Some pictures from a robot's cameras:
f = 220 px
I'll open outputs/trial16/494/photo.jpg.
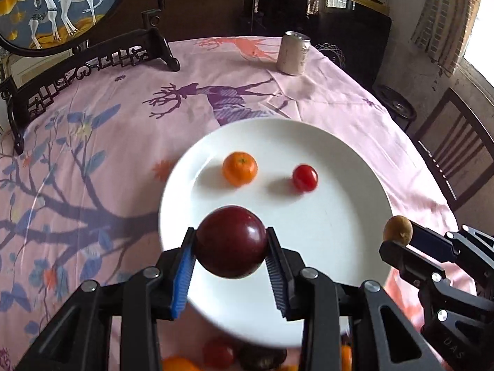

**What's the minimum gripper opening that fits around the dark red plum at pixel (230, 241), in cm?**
3.8 cm.

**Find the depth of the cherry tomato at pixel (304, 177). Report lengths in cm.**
22.6 cm.

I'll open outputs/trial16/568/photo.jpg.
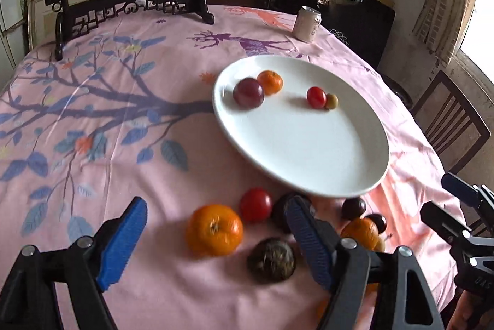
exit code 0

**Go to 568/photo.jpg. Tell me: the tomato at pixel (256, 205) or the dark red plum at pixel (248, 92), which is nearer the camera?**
The tomato.

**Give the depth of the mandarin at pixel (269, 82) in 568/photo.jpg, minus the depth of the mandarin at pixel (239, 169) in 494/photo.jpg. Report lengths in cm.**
6.7 cm.

